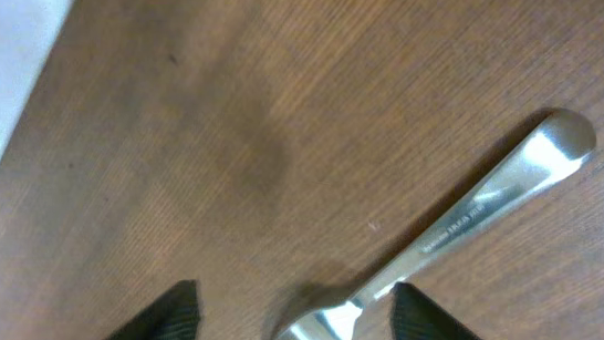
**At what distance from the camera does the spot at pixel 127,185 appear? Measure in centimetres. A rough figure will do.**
The spot at pixel 127,185 appears at a camera distance of 22 cm.

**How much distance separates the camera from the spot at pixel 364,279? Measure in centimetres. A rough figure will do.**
The range from the camera to the spot at pixel 364,279 is 18 cm.

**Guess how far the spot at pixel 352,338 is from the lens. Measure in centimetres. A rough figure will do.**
The spot at pixel 352,338 lies at roughly 18 cm from the camera.

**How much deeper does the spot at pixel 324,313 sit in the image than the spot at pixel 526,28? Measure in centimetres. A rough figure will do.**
Relative to the spot at pixel 526,28, the spot at pixel 324,313 is further back by 5 cm.

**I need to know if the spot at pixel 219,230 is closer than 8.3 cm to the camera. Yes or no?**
No.

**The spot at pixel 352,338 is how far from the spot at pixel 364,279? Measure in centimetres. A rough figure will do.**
The distance from the spot at pixel 364,279 to the spot at pixel 352,338 is 3 cm.

